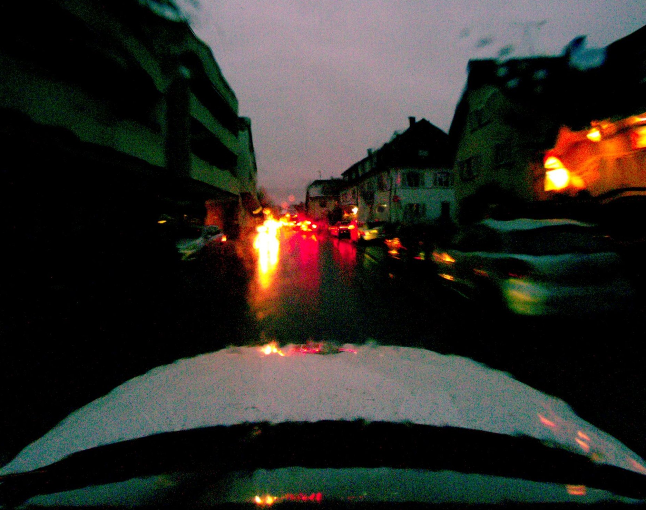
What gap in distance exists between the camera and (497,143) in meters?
17.3

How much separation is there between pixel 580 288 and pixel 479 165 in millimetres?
17499

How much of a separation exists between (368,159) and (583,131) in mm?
34818

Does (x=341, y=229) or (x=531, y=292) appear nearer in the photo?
(x=531, y=292)

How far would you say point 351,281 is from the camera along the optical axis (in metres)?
8.40

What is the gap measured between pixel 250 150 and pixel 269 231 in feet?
44.3

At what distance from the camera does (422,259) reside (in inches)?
360

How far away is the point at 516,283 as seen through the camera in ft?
13.7

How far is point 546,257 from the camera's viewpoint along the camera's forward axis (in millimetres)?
4068

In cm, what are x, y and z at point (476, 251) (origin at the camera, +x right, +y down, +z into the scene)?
(223, -6, 498)

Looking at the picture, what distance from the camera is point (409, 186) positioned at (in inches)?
1463

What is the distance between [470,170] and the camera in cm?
2168

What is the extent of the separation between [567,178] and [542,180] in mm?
2455

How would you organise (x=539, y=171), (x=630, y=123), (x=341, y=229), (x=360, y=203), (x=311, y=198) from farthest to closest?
(x=311, y=198)
(x=360, y=203)
(x=341, y=229)
(x=539, y=171)
(x=630, y=123)

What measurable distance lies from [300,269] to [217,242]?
6.24 m

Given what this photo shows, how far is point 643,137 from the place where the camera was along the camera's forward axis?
9.14 meters

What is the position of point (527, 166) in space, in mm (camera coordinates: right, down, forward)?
(9111, -3954, 14952)

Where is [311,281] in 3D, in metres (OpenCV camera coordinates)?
(-0.31, 0.63, 8.40)

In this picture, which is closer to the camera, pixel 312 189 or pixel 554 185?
pixel 554 185

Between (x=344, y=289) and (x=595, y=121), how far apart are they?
897 cm

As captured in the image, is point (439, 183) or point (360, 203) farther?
point (360, 203)

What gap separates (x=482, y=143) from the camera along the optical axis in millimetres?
18779

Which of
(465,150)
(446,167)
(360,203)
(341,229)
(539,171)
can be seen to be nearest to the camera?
(539,171)
